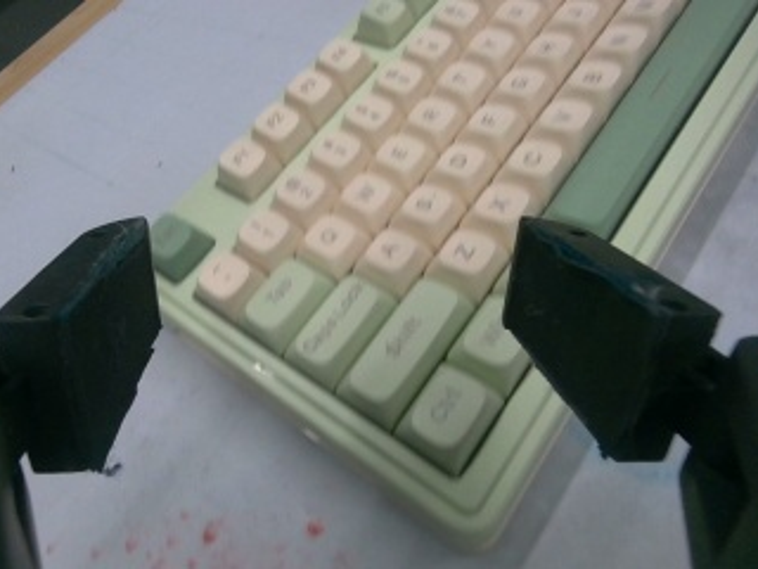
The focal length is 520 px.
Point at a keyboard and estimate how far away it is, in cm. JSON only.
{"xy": [477, 112], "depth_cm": 16.6}
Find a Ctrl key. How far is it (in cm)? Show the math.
Pixel: (446, 420)
Endpoints: (425, 455), (473, 379)
Apparent size = sqrt((473 - 425)**2 + (455 - 379)**2) = 90 px
Physical size ~ 2.1 cm
Depth = focal length * physical size / apparent size = 520 * 2.1 / 90 = 12.1 cm
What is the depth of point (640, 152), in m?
0.142
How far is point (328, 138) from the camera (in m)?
0.174
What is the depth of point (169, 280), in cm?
17.0
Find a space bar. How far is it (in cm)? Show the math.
Pixel: (602, 183)
Endpoints: (629, 95), (679, 128)
Apparent size = sqrt((679 - 629)**2 + (128 - 95)**2) = 60 px
Physical size ~ 1.7 cm
Depth = focal length * physical size / apparent size = 520 * 1.7 / 60 = 14.7 cm
